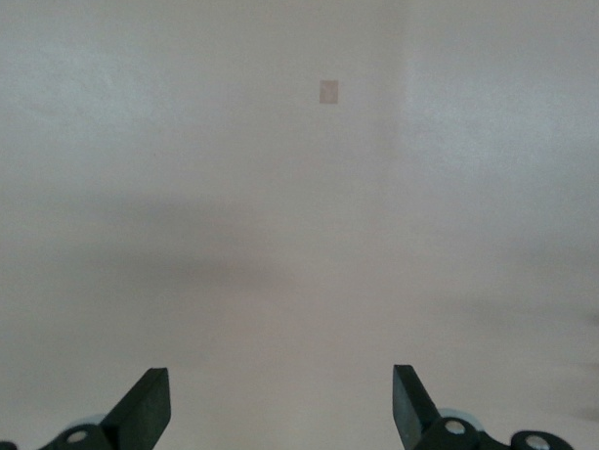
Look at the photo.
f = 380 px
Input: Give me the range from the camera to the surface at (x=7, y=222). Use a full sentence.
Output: The surface at (x=7, y=222) has a depth from the camera of 21.8 inches.
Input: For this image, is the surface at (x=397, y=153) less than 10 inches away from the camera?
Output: No
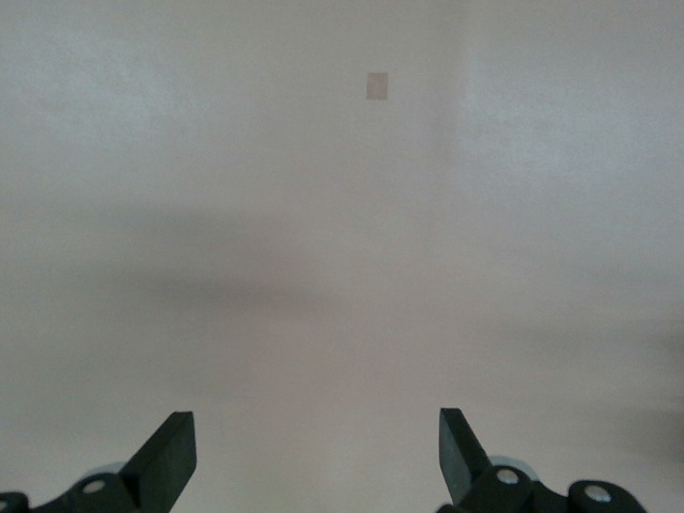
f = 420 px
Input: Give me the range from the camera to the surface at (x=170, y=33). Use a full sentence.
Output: The surface at (x=170, y=33) has a depth from the camera of 18.5 inches.
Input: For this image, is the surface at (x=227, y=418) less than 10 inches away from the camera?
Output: No
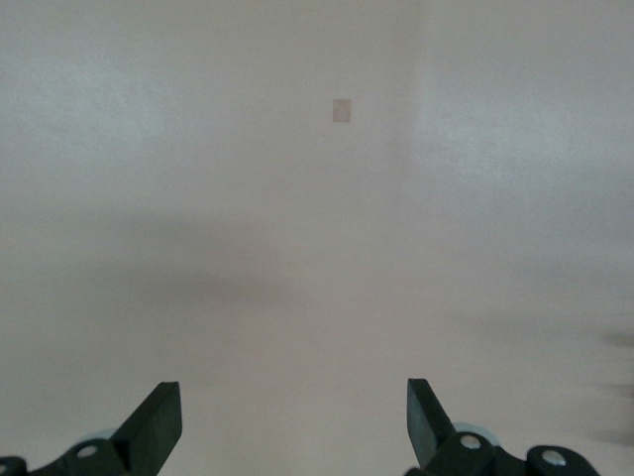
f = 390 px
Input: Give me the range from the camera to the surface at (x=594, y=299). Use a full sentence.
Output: The surface at (x=594, y=299) has a depth from the camera of 21.2 inches.
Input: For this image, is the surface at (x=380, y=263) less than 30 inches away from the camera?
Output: Yes
